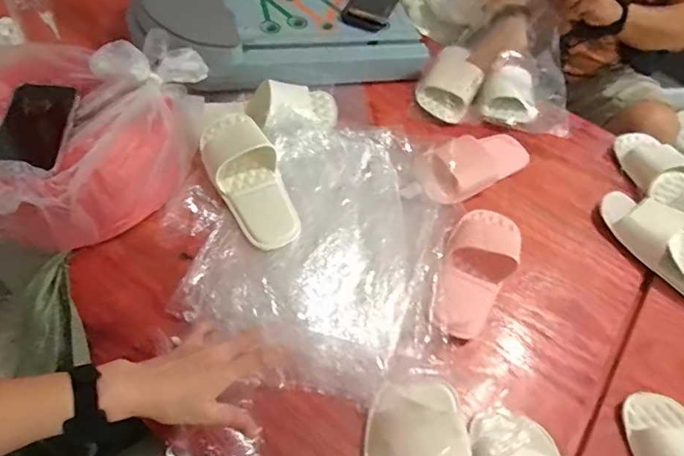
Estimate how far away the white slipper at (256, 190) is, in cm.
70.3
